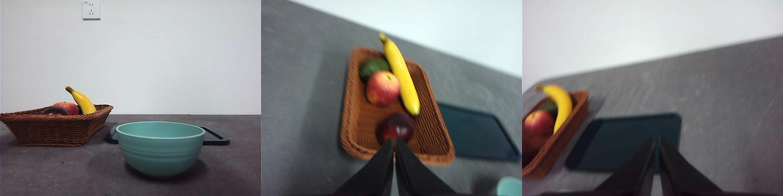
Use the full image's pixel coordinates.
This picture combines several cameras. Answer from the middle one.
### Fingertips: closer than 0.44 m to the green fruit at (374, 66)? (yes/no)
Yes.

### Fingertips: closer than 0.4 m to the red-orange fruit at (382, 87)? (yes/no)
Yes.

### Fingertips: closer than 0.21 m to the banana at (400, 73)? (yes/no)
No.

### Fingertips: closer than 0.095 m to the plum at (396, 128)? (yes/no)
No.

